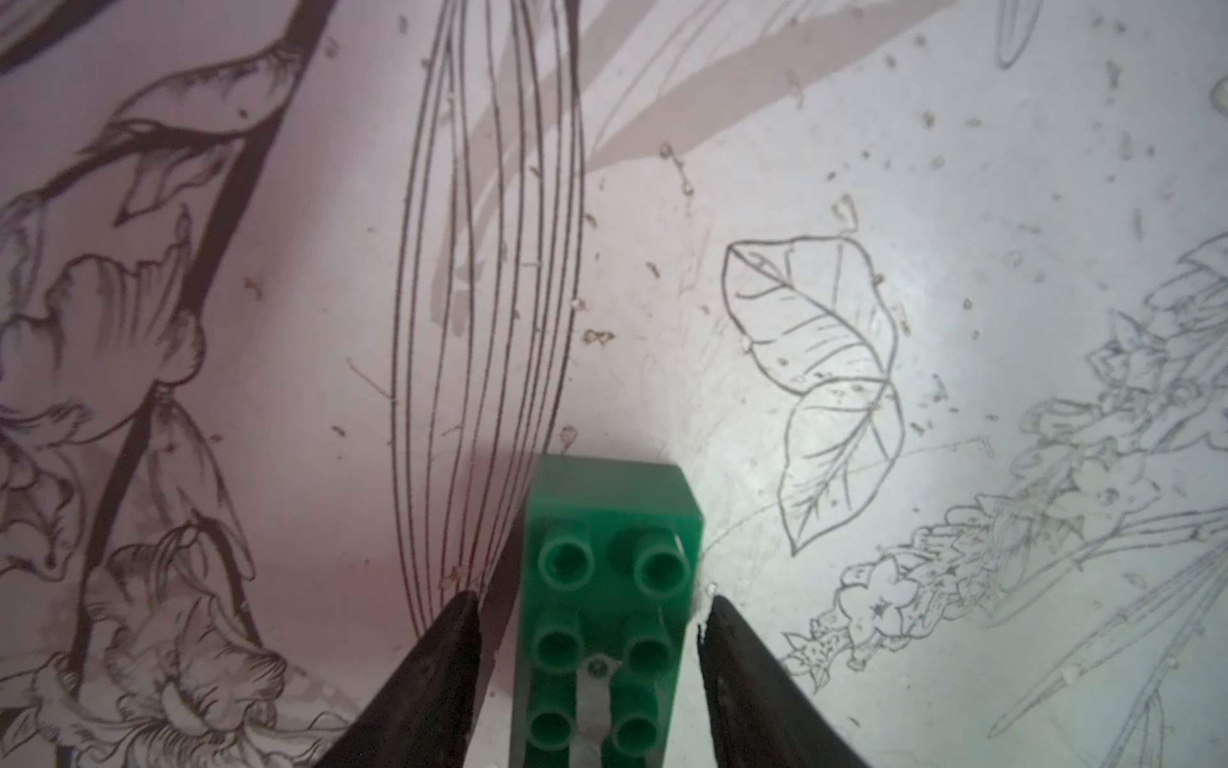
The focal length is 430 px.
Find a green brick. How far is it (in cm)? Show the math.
Location: (604, 597)
Edges: (518, 610), (688, 622)
Span in pixels = sqrt((688 - 518)^2 + (622 - 610)^2) = 170 px
Physical span: about 3.1 cm
Distance from the camera = focal length * physical span / span in pixels = 430 * 3.1 / 170 = 7.8 cm
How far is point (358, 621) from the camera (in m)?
0.101
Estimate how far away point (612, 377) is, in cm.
8.9
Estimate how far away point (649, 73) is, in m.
0.077
